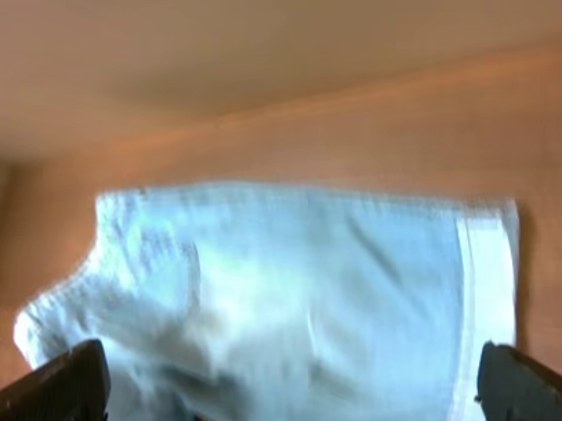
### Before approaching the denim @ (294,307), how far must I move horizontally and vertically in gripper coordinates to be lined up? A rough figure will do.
0.01 meters left / 0.18 meters down

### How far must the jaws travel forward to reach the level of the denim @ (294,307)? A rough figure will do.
0.25 meters

